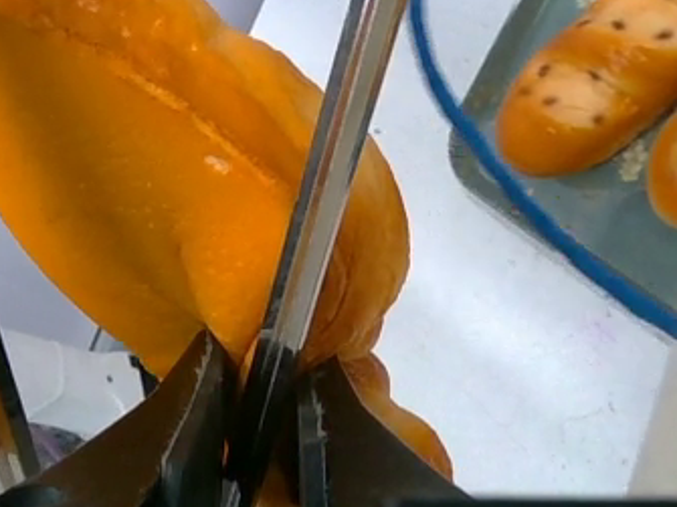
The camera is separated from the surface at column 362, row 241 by 12.6 cm.
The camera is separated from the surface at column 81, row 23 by 11.0 cm.
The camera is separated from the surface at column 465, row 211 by 60.1 cm.
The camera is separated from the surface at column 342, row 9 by 74.3 cm.
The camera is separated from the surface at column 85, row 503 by 6.8 cm.
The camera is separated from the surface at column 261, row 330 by 11.5 cm.
